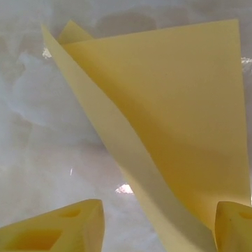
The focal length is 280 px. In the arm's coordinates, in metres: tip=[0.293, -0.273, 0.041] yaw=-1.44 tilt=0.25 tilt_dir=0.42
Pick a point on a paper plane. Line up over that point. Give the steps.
Paper plane: at (177, 111)
Spot straight below the gripper: (164, 180)
Offset right in the picture ≈ 0.005 m
Offset up in the picture ≈ 0.031 m
Picture right, in the arm's axes = (cos(yaw), sin(yaw)) = (cos(-1.44), sin(-1.44)) = (0.130, -0.991)
Picture up, in the arm's axes = (-sin(yaw), cos(yaw)) = (0.991, 0.130)
Move = offset right * picture right + offset up * picture up = 0.005 * (0.130, -0.991) + 0.031 * (0.991, 0.130) = (0.031, -0.001) m
Target = tip + move = (0.293, -0.273) + (0.031, -0.001) = (0.324, -0.274) m
Length of the move = sqrt(0.031^2 + (-0.001)^2) = 0.031 m
Lined up already (within 0.02 m)? 0.031 >= 0.02, so no
